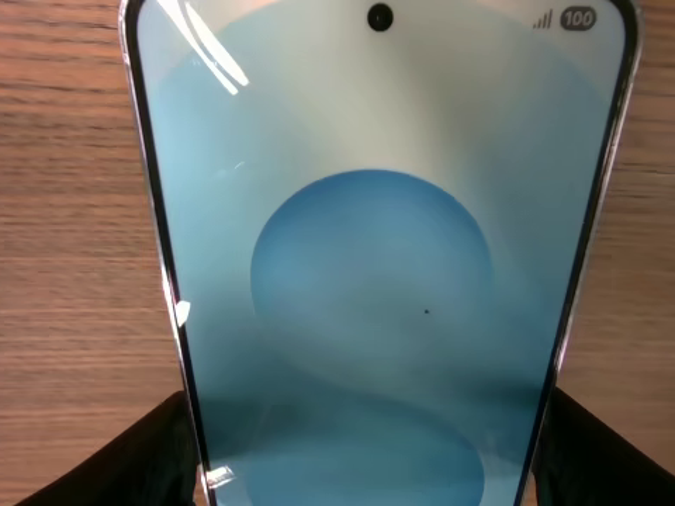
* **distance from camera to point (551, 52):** 6.5 centimetres
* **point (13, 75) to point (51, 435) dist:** 10.4 centimetres
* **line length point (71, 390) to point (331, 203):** 10.8 centimetres
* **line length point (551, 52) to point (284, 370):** 6.9 centimetres
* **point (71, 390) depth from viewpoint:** 13.5 centimetres
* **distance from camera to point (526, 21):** 6.3 centimetres
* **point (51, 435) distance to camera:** 14.2 centimetres
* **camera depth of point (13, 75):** 9.7 centimetres
